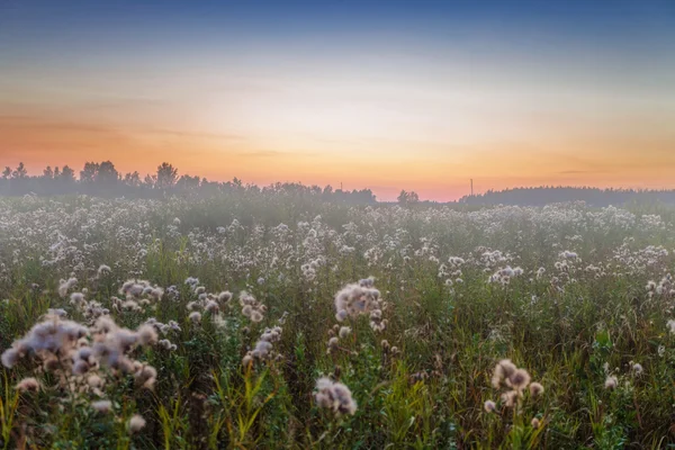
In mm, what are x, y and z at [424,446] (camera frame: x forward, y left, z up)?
(3145, -580, -1470)

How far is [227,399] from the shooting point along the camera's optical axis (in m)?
3.71

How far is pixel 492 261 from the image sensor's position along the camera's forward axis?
791 cm

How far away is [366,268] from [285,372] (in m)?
3.97

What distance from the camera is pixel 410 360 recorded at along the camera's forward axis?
473cm

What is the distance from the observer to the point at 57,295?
6.71 metres

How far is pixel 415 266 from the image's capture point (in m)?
8.83

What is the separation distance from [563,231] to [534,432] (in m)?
13.7

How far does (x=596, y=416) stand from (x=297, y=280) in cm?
430

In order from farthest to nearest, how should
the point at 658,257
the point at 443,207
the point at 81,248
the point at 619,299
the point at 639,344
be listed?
the point at 443,207 → the point at 81,248 → the point at 658,257 → the point at 619,299 → the point at 639,344

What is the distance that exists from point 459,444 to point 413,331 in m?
1.73

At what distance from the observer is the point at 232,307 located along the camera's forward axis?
4.18m

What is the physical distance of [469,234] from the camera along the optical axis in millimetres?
14094

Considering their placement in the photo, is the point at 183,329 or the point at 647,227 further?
the point at 647,227

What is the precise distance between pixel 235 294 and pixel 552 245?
8.66 metres

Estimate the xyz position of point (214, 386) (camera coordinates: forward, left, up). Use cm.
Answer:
(419, 109, -143)

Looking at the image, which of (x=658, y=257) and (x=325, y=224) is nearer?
(x=658, y=257)

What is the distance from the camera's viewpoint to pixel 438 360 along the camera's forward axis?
3898mm

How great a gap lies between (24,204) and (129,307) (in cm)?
2265

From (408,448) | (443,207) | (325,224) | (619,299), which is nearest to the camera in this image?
(408,448)

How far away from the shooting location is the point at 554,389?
4.20m

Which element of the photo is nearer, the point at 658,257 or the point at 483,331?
the point at 483,331

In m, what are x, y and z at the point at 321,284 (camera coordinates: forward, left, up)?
(6.94, 0.24, -0.87)
